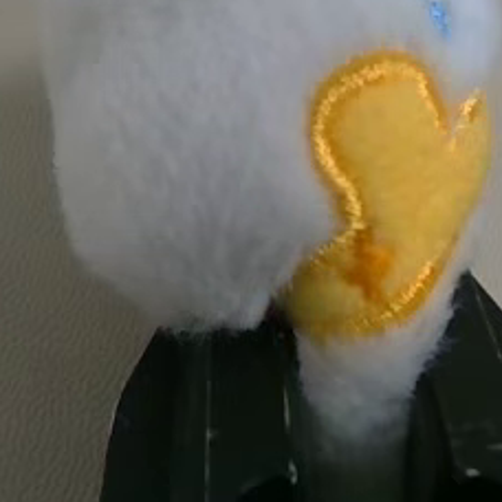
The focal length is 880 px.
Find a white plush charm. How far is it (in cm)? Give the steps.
Location: (271, 25)
Opposite edges: (56, 150), (469, 238)
Size in pixels = √((469 − 56)² + (238 − 150)²) = 422 px
Actual size ≈ 3.3 cm
Depth = focal length × actual size ÷ size in pixels = 880 × 3.3 ÷ 422 = 6.9 cm
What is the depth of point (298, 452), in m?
0.062
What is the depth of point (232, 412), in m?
0.064
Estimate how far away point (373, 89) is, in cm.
6.6
